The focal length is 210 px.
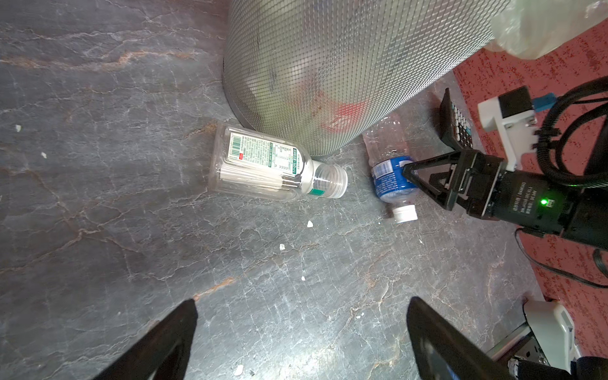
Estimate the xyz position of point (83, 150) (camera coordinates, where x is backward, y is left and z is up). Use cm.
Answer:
(-20.0, 20.5, 3.4)

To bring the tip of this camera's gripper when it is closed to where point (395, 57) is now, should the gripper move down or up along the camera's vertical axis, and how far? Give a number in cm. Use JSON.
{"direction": "up", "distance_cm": 13.8}

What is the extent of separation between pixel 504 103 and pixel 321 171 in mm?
227

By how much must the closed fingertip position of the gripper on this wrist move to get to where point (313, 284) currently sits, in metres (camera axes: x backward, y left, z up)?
(-0.168, -0.016, -0.058)

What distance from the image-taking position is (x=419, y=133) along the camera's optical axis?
474 millimetres

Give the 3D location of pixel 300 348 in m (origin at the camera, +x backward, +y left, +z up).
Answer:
(-0.233, 0.002, -0.163)

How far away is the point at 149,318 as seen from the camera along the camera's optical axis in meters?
0.19

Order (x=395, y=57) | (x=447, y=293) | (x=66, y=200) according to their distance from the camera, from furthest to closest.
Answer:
1. (x=447, y=293)
2. (x=66, y=200)
3. (x=395, y=57)

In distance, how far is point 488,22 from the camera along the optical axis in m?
0.12

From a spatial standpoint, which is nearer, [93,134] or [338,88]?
[338,88]

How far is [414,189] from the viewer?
0.31 m

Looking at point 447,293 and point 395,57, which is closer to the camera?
point 395,57

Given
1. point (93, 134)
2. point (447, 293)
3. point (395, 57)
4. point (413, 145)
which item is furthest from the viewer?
point (413, 145)

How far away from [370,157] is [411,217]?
4.54 inches

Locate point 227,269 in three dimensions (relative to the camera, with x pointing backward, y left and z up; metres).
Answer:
(-0.225, 0.078, -0.079)

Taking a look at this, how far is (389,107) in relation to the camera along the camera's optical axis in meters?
0.22

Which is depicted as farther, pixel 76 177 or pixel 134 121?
pixel 134 121

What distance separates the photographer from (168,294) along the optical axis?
0.645ft

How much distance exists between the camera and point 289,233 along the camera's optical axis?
10.52 inches

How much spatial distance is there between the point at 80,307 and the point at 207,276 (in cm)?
9.4

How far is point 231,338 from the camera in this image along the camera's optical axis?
0.21m

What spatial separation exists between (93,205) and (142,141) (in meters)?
0.07

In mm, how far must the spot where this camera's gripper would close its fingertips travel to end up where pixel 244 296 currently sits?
153

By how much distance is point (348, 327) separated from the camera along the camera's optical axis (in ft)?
0.87

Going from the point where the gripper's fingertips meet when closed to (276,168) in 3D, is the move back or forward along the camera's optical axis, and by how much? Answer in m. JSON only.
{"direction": "forward", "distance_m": 0.124}

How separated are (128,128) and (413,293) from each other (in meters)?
0.42

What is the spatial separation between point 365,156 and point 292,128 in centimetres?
17.6
